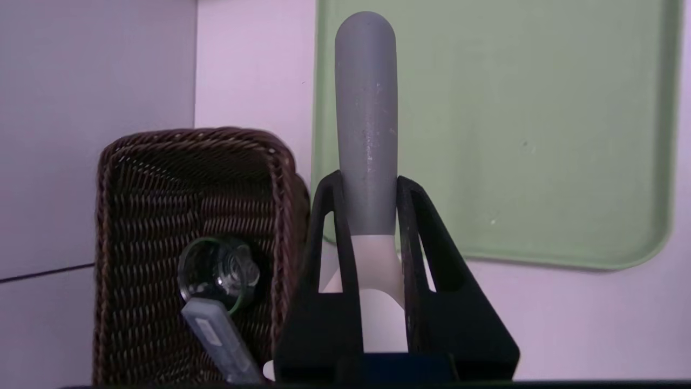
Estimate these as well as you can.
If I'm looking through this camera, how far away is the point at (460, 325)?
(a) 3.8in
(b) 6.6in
(a) 3.8in

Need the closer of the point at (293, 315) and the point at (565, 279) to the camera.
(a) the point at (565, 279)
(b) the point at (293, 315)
(b) the point at (293, 315)

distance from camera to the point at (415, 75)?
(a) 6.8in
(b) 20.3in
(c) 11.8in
(c) 11.8in

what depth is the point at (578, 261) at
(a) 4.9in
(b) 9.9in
(b) 9.9in

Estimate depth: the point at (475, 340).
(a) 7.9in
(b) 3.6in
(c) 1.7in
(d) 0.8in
(b) 3.6in

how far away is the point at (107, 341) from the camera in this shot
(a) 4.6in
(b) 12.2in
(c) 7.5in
(b) 12.2in

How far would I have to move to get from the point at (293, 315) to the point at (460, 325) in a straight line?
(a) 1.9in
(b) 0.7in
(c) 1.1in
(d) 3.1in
(a) 1.9in

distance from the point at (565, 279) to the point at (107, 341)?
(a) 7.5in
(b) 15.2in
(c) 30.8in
(b) 15.2in

